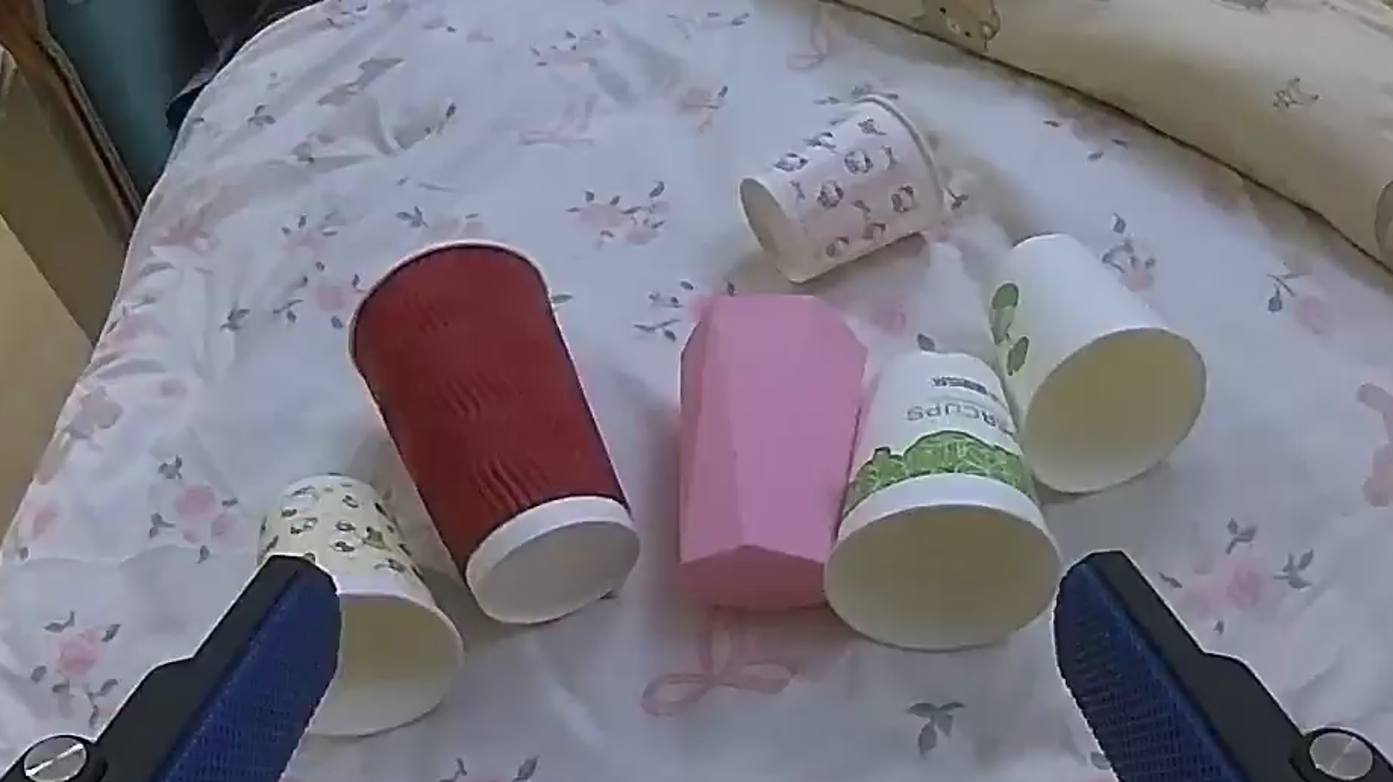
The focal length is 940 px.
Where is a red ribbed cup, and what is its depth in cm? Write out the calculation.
Pixel: (460, 346)
Endpoints: (409, 473), (583, 389)
Size in the image = √((583 − 409)² + (473 − 389)²) = 193 px
Real size ≈ 7.0 cm
Distance from the camera = focal length × real size ÷ size in the image = 940 × 7.0 ÷ 193 = 34.1 cm
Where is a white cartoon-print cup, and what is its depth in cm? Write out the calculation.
Pixel: (855, 182)
Endpoints: (812, 134), (876, 249)
Size in the image = √((876 − 812)² + (249 − 134)²) = 132 px
Real size ≈ 5.8 cm
Distance from the camera = focal length × real size ÷ size in the image = 940 × 5.8 ÷ 132 = 41.3 cm
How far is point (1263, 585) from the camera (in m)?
0.26
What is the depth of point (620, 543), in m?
0.31
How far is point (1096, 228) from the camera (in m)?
0.39
